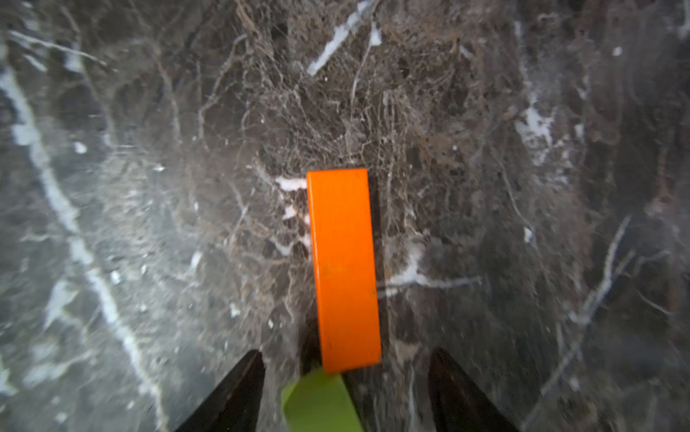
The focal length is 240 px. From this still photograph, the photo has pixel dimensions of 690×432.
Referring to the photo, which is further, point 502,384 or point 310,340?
point 502,384

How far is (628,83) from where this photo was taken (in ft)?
0.545

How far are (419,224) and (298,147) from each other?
0.077 m

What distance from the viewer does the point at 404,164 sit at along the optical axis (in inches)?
5.31

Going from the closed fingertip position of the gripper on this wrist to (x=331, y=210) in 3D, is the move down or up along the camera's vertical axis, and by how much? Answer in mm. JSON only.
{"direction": "up", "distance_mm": 55}

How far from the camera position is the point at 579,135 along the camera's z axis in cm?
15.9

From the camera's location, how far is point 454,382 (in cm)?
7.3

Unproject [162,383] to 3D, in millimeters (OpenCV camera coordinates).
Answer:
(-84, 70, 113)

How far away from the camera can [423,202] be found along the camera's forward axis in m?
0.137

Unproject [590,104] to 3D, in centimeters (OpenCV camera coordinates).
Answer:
(16.5, -7.2, 16.0)

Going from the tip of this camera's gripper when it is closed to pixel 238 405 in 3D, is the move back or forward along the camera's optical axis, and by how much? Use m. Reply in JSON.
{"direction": "back", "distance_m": 0.021}

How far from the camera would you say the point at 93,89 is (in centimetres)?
10.6

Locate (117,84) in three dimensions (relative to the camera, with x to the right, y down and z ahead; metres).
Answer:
(-0.100, -0.057, 0.108)

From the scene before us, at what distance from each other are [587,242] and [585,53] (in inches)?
4.55

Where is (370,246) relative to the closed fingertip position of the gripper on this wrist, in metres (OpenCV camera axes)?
(0.013, -0.039, 0.021)

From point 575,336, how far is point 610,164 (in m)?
0.111

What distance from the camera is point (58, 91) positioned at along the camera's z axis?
0.339 ft

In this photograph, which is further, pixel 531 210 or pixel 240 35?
pixel 531 210

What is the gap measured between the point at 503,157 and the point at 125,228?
0.670ft

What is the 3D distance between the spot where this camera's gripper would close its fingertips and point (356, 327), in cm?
2.1

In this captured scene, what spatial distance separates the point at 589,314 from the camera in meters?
0.162

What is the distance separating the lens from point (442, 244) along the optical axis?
140 mm

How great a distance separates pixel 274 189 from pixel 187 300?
0.063m

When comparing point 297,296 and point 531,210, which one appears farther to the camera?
point 531,210

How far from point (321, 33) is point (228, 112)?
61 millimetres
